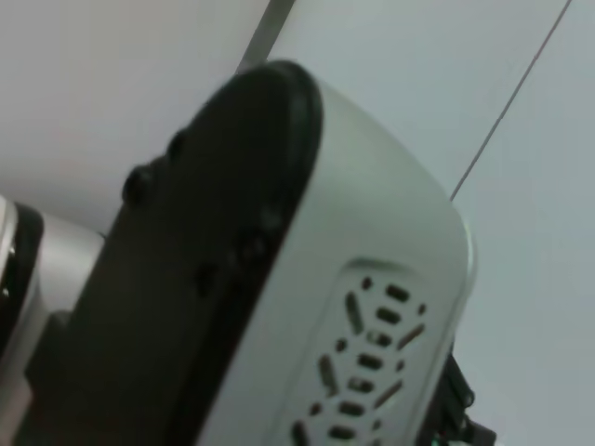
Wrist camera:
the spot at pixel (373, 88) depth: 25.1 inches.
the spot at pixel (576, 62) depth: 18.2 inches.
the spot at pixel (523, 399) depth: 17.7 inches.
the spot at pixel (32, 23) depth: 22.9 inches.
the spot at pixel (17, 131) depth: 23.7 inches.
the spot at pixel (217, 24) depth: 29.5 inches.
